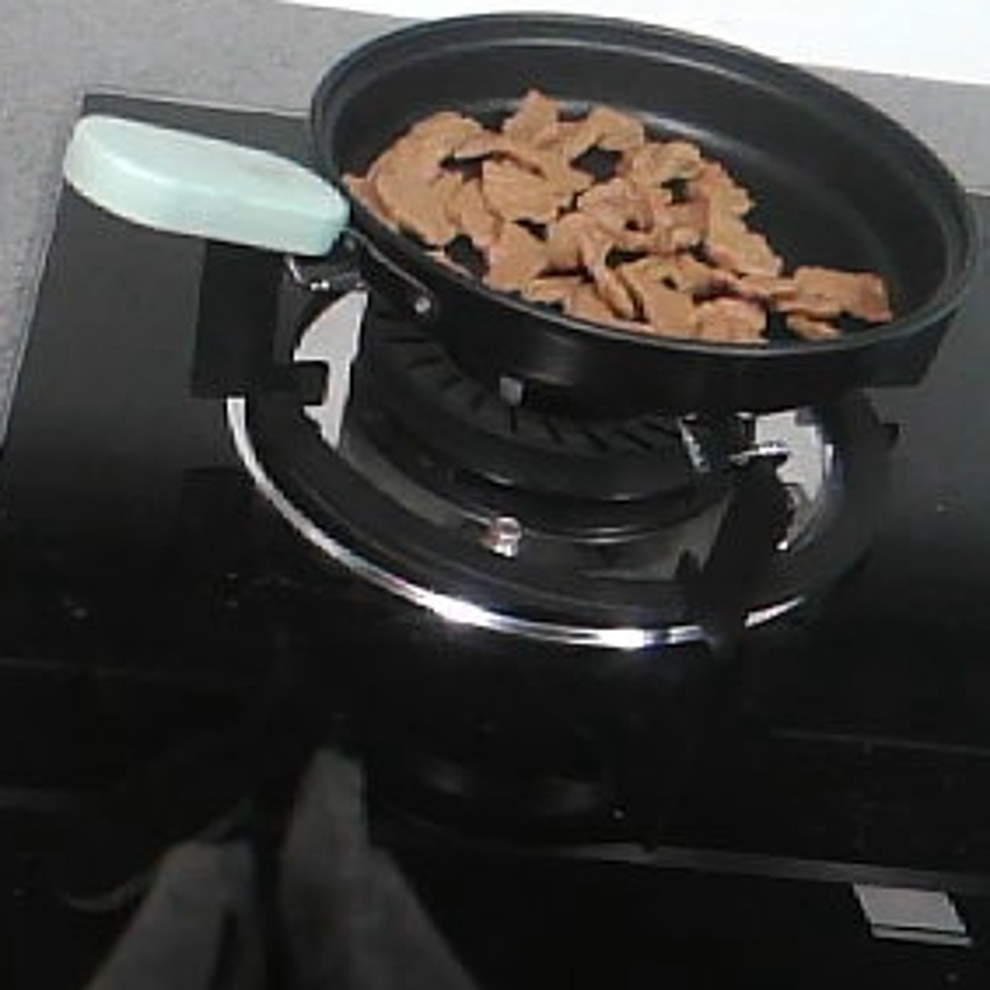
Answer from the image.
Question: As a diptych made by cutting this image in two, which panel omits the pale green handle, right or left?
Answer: Right

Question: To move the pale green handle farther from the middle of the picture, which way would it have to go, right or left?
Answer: Left

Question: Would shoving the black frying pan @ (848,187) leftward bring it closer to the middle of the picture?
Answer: Yes

